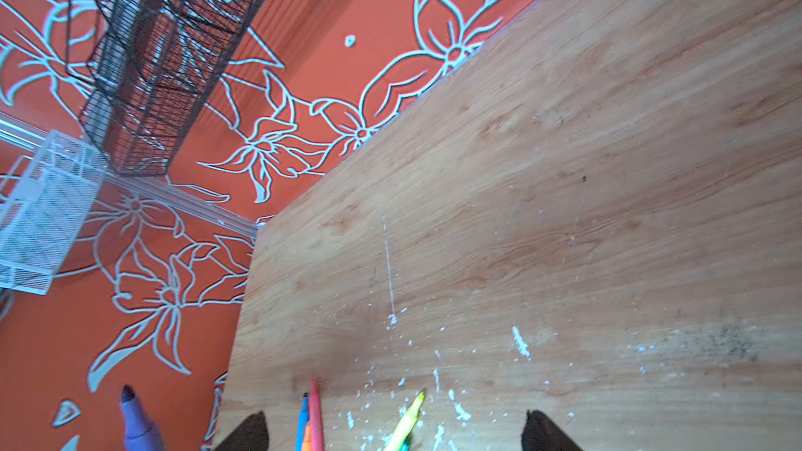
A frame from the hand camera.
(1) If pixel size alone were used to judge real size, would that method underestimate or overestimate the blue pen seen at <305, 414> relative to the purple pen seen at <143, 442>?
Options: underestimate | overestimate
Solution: underestimate
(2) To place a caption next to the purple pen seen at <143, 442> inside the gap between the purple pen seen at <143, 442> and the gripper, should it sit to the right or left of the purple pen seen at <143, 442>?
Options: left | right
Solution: right
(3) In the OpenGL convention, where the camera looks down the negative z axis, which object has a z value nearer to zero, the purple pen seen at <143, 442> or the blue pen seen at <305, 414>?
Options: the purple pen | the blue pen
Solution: the purple pen
